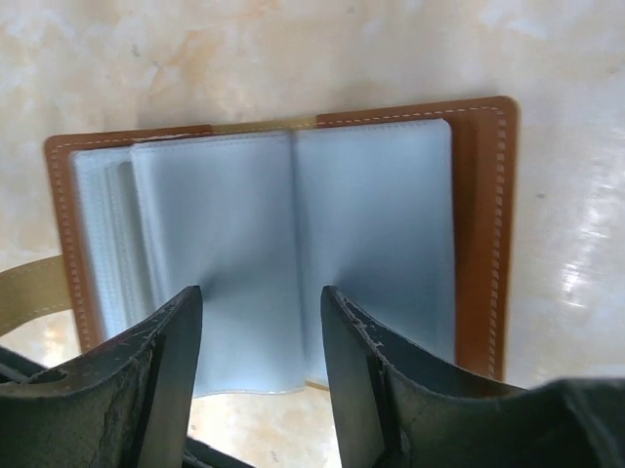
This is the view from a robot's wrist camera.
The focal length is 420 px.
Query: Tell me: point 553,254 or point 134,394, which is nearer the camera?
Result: point 134,394
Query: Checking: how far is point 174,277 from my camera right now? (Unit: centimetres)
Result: 14.3
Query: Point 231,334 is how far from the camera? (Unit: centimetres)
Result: 15.2
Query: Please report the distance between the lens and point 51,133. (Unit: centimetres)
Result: 18.8
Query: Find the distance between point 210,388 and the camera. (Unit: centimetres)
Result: 15.7
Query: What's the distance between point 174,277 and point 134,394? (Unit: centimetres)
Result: 7.7
